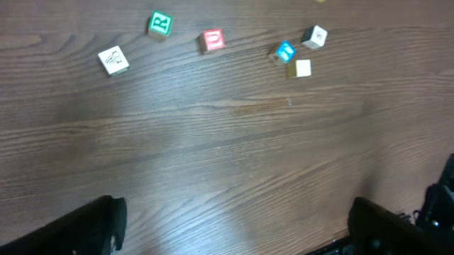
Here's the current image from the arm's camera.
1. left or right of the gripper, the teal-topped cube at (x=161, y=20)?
Left
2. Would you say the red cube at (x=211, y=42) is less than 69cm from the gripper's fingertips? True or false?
True
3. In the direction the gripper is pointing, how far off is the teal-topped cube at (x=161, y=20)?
30.0cm
